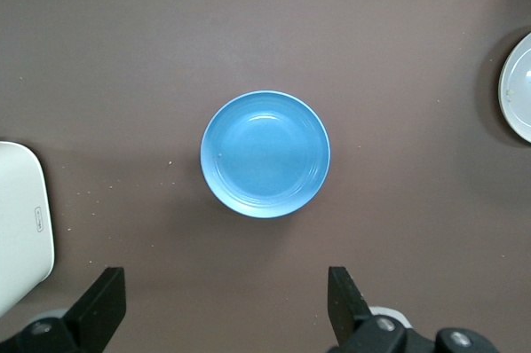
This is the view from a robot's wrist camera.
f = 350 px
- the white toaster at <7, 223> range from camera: 44 cm
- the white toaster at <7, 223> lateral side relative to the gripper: Left
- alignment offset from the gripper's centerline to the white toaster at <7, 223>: Left 30 cm, then down 7 cm
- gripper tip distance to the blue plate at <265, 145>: 38 cm
